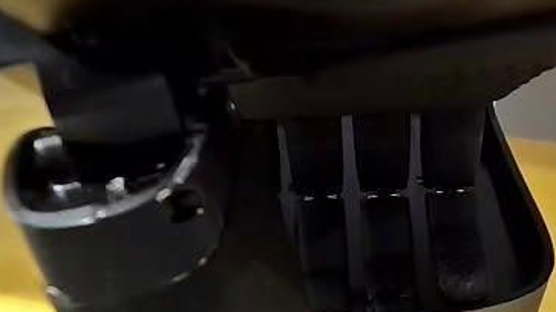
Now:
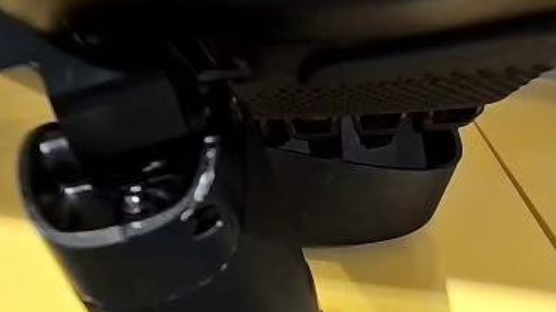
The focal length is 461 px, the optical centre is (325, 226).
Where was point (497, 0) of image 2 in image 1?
on the gripper
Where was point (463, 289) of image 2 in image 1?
out of view
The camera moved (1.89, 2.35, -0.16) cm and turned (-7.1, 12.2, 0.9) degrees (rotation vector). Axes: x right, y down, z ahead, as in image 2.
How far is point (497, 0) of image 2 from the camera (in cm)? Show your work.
Same point in image 1: it moves with the camera, so can't triangulate
Depth ≈ 5.1 cm
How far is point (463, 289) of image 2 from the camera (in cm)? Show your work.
Same point in image 1: out of view, so can't triangulate
Depth ≈ 16.5 cm
